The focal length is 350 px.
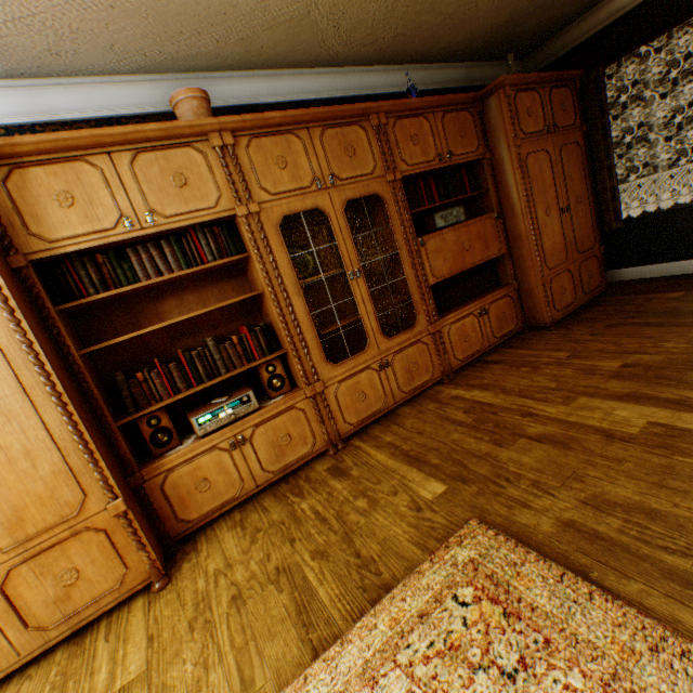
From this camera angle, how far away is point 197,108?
8.04 ft

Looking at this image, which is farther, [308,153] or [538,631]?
[308,153]

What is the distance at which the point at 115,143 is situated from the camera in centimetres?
206

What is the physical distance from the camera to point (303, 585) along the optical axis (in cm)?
175

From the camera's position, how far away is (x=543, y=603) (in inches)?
50.9

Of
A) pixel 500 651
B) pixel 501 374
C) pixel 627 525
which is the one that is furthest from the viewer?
pixel 501 374

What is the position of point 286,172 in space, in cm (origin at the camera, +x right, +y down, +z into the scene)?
(-45, -131, 261)

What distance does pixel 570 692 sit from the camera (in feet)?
3.41

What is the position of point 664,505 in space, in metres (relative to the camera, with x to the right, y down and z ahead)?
(1.41, 0.70, 1.53)

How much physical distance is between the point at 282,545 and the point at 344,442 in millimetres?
1011

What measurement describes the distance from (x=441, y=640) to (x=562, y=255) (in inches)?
159

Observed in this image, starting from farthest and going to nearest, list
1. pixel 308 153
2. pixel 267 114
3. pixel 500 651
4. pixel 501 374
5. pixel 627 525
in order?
1. pixel 501 374
2. pixel 308 153
3. pixel 267 114
4. pixel 627 525
5. pixel 500 651

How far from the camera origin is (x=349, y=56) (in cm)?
325

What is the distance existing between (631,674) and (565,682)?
0.62ft

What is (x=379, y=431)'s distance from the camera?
2.98 metres

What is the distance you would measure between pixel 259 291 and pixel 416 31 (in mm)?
2902

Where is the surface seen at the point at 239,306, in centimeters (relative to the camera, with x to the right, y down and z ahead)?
(-87, -32, 282)

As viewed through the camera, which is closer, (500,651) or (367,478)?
(500,651)

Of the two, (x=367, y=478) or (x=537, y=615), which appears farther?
(x=367, y=478)

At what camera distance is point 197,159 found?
2305mm

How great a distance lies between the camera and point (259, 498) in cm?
261

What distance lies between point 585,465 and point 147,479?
8.60 feet

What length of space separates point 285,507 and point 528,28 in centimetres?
549
